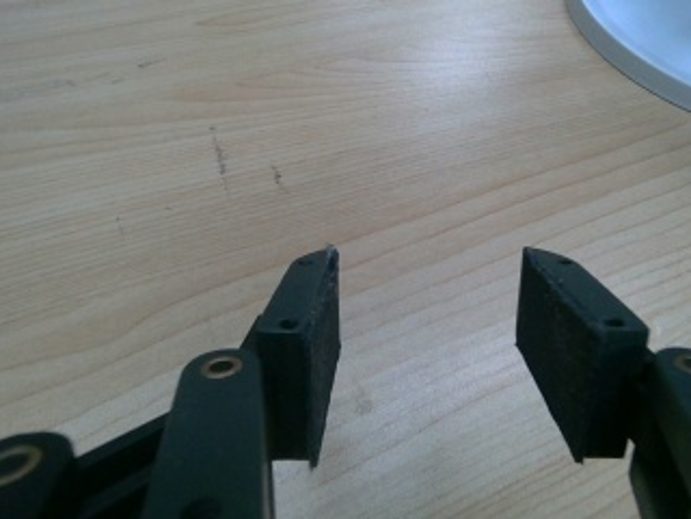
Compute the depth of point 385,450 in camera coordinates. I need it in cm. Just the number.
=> 14.3
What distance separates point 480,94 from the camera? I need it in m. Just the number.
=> 0.230
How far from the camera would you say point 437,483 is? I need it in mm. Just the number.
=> 138
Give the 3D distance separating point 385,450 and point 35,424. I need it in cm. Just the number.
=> 10.7
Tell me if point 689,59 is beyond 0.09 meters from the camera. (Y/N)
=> Y
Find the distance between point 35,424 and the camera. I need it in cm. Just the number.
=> 14.9
